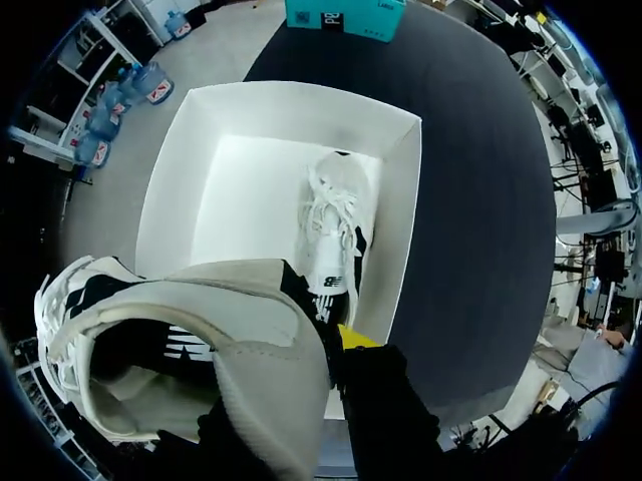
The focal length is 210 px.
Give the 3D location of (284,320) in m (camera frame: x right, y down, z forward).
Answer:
(-0.014, 0.029, 0.078)

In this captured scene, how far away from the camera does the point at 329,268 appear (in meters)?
0.25

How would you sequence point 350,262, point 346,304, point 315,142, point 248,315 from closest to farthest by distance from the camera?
point 248,315 < point 350,262 < point 346,304 < point 315,142

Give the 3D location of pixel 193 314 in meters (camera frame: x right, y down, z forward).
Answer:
(-0.044, 0.024, 0.062)

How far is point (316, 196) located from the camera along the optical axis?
24.1cm

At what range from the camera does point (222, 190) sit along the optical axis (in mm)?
326

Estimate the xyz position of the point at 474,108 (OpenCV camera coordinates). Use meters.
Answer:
(0.404, -0.357, 0.348)

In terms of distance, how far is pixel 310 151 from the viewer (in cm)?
33.2

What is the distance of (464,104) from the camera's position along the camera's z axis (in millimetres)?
347

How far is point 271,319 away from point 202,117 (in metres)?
0.32

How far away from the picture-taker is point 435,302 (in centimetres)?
34.0

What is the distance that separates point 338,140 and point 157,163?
266mm

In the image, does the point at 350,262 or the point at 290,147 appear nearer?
the point at 350,262

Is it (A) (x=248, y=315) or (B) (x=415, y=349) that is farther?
(B) (x=415, y=349)

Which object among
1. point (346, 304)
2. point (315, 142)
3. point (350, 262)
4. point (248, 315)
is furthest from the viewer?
point (315, 142)

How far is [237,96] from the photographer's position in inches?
8.44

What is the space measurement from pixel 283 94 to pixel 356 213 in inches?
7.09

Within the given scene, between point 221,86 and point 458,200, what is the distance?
0.44m

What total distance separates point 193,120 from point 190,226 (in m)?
0.17

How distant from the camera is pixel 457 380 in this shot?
341 millimetres

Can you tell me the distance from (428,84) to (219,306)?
0.58 m

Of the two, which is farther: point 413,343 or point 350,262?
point 413,343

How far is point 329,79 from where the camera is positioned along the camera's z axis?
0.34 meters
